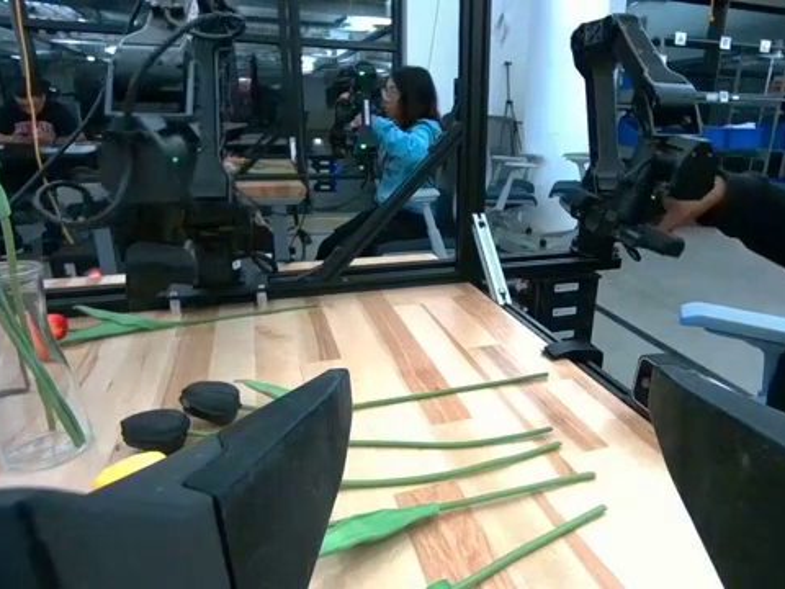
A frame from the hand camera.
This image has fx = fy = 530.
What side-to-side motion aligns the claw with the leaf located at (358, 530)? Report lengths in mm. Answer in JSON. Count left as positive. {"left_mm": 76}
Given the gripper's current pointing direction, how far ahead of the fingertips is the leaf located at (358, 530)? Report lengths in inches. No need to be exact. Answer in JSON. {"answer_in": 7}
